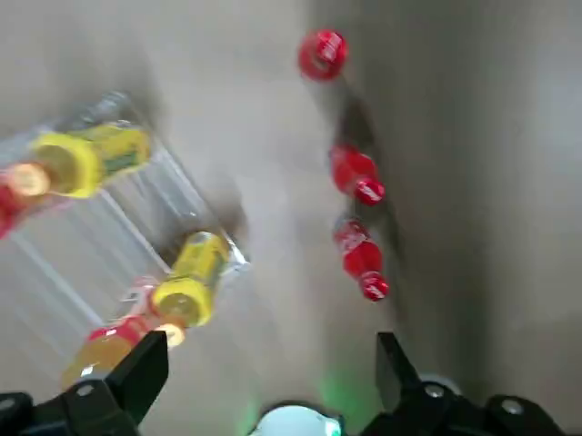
<question>i need the depth for the cola at 357,173</question>
<answer>From the look of it, the cola at 357,173 is 368 mm from the camera.</answer>
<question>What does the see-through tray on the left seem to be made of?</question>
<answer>Clear plastic</answer>
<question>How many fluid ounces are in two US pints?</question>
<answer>32 fluid ounces</answer>
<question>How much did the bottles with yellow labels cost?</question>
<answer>The photo can't show what the bottles cost.</answer>
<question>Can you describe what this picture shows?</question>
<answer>A slightly blurry view past two black gripper fingers shows a clear tray holding yellow and red bottles, with three small red bottles to its right on a greyish surface.</answer>
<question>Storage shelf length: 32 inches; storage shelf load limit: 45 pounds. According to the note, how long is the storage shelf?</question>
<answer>The storage shelf is 32 inches long.</answer>
